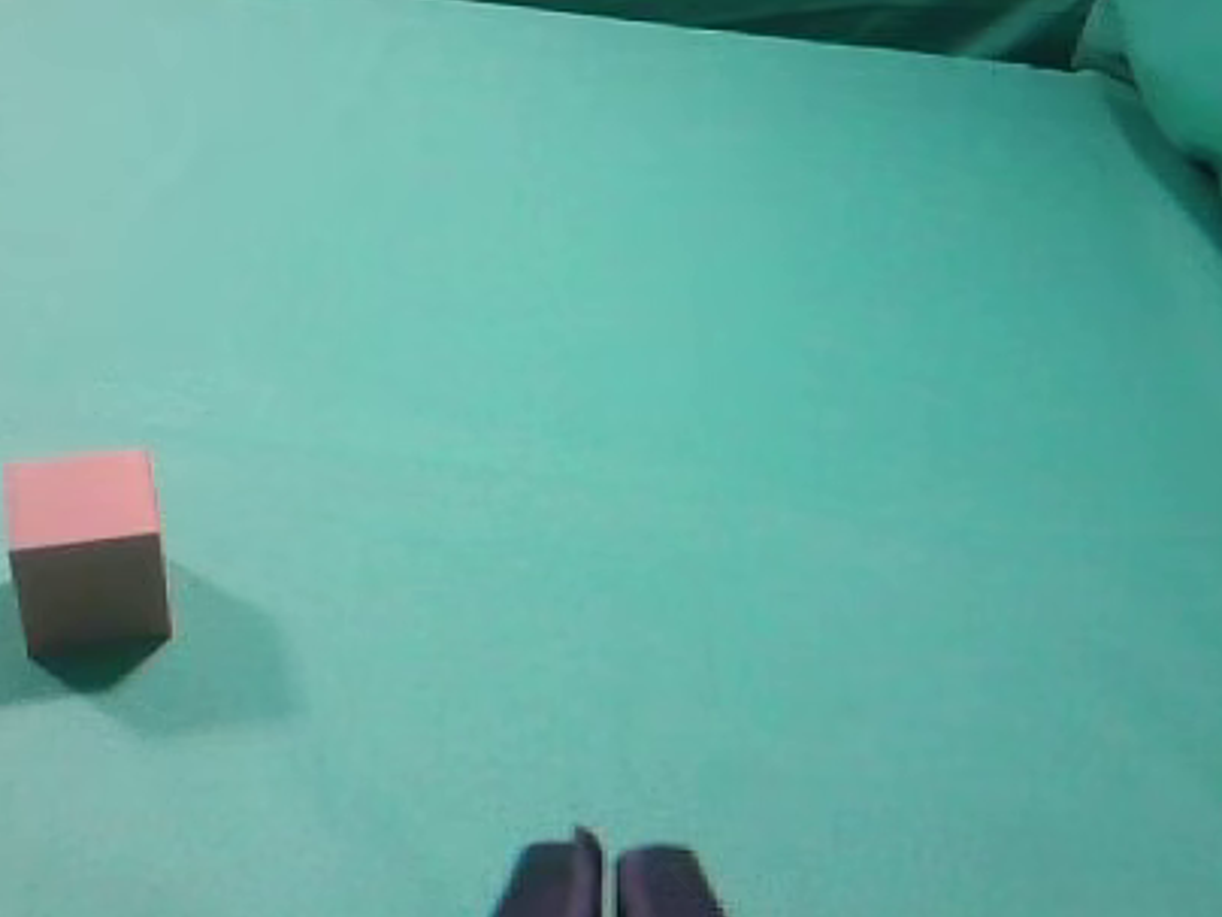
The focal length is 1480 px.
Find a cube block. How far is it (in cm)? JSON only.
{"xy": [89, 546], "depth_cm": 30.8}
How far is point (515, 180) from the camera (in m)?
0.528
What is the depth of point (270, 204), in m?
0.499
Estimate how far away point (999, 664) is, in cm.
34.3
